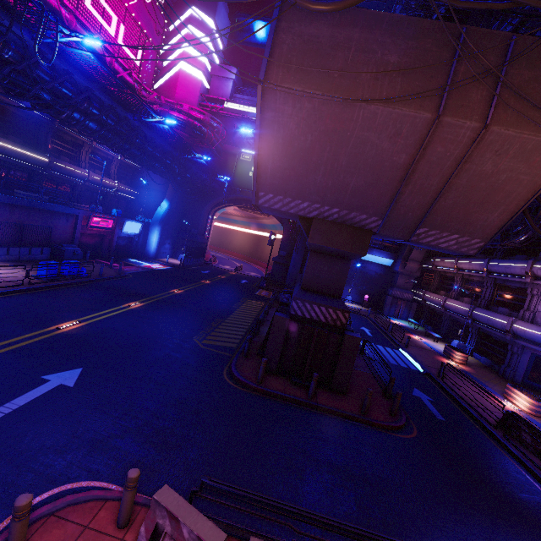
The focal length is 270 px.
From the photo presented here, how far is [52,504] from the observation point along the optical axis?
5133mm

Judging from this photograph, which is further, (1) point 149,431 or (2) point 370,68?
(2) point 370,68

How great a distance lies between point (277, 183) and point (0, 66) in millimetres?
14838

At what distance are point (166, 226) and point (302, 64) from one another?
33.6 metres

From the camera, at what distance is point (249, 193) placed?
41250 mm

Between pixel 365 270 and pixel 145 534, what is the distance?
132ft

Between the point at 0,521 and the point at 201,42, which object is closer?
the point at 0,521

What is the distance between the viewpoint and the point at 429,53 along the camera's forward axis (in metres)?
8.34

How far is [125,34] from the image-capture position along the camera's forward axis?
30.8 meters

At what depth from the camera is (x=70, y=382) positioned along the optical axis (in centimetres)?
888

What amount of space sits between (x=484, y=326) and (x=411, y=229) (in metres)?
19.4

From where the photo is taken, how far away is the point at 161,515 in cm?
476

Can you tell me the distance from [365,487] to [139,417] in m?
6.82

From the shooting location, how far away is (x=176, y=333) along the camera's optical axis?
1482 cm

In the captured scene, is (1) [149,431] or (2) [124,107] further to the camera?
(2) [124,107]

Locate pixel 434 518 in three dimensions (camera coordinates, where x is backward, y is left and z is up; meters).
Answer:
(-7.12, -4.33, -6.53)

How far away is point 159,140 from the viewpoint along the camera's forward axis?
23438 mm

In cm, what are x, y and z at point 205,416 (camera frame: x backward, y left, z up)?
(-886, 212, -478)

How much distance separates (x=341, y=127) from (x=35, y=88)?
1681 centimetres

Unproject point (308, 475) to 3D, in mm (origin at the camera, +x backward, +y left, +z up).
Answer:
(-7504, -1044, -5687)

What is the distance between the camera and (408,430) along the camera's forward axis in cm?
1095

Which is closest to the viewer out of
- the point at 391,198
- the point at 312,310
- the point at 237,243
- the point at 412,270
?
the point at 391,198

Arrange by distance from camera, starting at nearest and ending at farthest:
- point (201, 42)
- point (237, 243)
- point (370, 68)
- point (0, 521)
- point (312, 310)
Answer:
1. point (0, 521)
2. point (201, 42)
3. point (370, 68)
4. point (312, 310)
5. point (237, 243)
